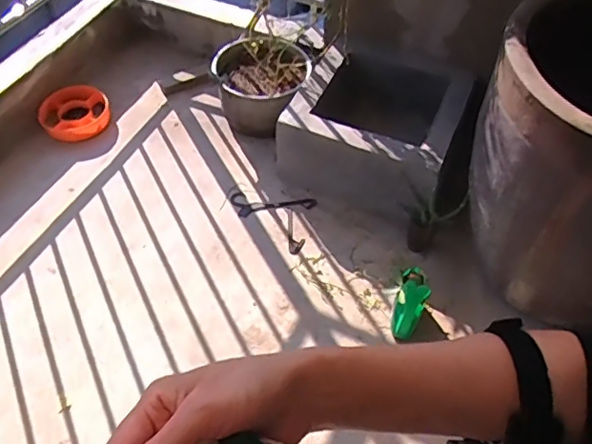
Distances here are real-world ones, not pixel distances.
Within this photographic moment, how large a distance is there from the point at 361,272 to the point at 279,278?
0.247m

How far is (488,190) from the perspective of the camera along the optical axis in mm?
1301

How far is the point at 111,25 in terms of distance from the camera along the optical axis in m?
2.336

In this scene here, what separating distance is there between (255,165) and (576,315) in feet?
3.667

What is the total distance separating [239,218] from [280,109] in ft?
1.262

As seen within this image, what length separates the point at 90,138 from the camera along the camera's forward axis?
2.093m

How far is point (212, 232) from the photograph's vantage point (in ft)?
5.875

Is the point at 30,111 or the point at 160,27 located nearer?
the point at 30,111

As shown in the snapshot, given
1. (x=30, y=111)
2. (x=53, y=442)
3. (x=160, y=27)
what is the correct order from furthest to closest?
(x=160, y=27)
(x=30, y=111)
(x=53, y=442)

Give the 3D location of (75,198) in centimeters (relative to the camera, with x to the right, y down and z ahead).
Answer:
(-76.0, -8.1, 195.4)

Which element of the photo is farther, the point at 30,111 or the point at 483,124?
the point at 30,111

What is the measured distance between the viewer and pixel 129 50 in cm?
244.6

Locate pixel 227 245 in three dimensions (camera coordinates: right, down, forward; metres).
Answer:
(-0.216, 0.073, 1.772)

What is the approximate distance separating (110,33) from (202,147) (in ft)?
2.362

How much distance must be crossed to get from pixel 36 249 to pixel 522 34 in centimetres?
153.1

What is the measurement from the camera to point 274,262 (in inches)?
68.11

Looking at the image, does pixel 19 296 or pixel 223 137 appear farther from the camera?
pixel 223 137

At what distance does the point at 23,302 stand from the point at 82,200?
424mm

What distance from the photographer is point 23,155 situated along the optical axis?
2.012 m

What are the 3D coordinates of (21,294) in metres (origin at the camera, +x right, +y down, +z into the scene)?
(-0.809, 0.215, 1.670)

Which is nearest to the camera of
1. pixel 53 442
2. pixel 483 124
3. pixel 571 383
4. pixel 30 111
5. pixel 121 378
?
pixel 571 383

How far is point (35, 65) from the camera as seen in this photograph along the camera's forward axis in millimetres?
2068

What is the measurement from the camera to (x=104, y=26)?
2.323 m
